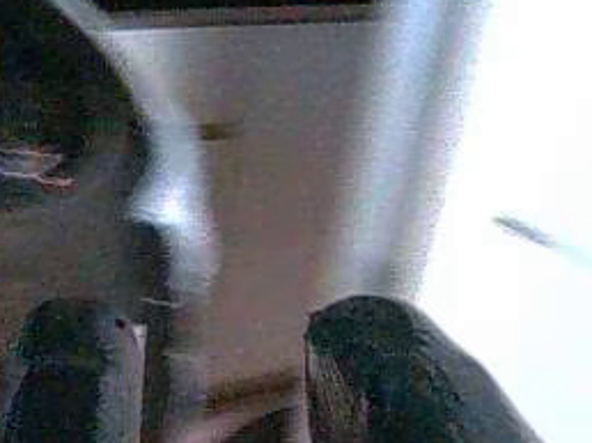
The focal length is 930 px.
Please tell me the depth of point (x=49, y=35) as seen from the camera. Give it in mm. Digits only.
445

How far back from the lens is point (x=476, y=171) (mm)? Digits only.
320

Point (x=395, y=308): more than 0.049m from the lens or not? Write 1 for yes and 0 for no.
1

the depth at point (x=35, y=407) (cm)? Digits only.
7.1

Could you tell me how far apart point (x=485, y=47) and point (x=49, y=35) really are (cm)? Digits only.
23.4

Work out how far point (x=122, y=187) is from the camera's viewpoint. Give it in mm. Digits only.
355

